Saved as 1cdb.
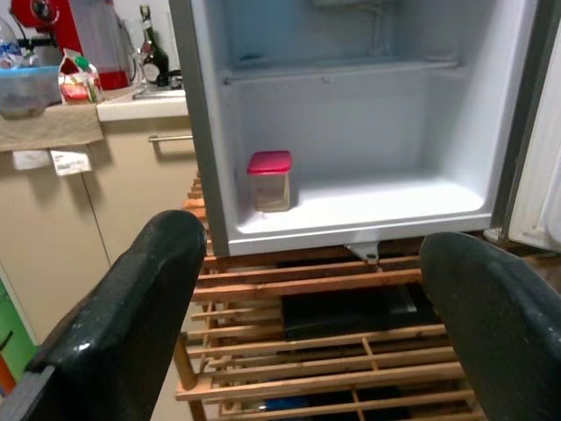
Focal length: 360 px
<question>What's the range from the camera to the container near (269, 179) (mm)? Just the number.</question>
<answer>502</answer>
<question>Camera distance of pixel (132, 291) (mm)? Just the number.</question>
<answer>64</answer>
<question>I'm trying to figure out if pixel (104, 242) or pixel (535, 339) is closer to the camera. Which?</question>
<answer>pixel (535, 339)</answer>
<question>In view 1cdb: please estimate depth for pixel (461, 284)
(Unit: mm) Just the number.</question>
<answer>84</answer>
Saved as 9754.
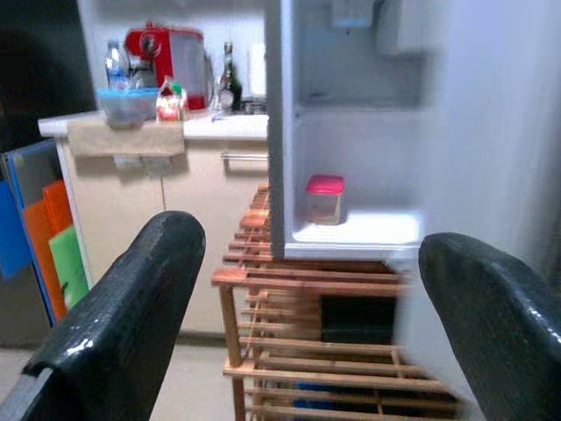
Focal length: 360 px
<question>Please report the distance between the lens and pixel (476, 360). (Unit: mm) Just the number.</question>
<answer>76</answer>
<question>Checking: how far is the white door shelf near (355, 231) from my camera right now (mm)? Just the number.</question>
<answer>594</answer>
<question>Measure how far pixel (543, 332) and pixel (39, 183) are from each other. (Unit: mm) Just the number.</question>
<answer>1198</answer>
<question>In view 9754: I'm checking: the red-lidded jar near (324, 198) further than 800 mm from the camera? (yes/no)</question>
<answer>no</answer>
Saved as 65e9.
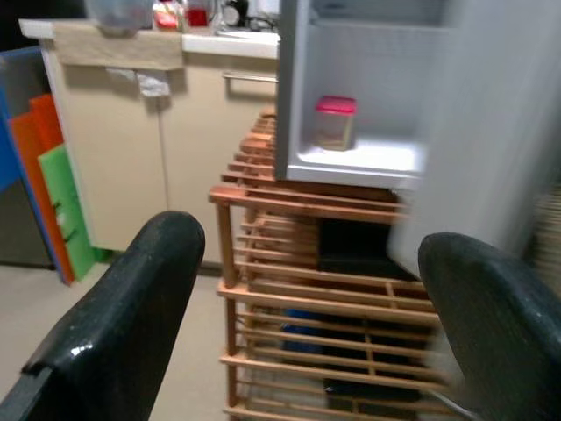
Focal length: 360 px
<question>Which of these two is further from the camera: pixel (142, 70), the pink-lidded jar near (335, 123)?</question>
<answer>pixel (142, 70)</answer>
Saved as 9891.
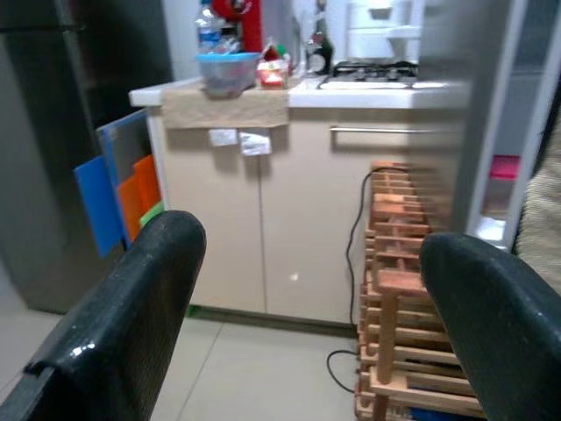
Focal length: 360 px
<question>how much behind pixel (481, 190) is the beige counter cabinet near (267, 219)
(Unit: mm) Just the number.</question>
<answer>575</answer>
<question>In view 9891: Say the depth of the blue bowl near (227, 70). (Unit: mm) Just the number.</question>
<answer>817</answer>
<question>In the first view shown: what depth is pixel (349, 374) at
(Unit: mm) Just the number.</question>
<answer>530</answer>
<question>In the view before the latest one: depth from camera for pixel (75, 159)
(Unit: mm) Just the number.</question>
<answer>1038</answer>
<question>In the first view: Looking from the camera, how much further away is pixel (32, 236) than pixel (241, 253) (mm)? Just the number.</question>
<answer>424</answer>
